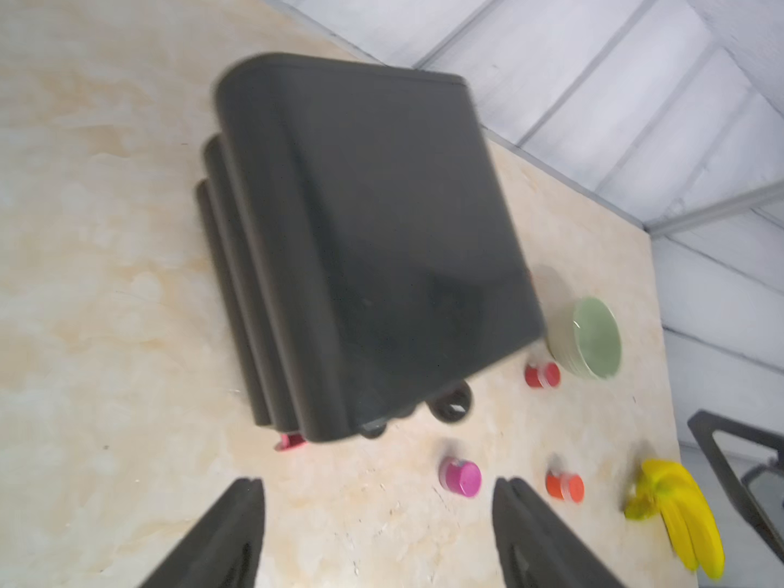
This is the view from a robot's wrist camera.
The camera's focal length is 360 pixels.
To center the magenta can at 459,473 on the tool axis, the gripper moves 9.7 cm to the right and 25.4 cm down.
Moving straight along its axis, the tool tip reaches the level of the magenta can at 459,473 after 19.0 cm.
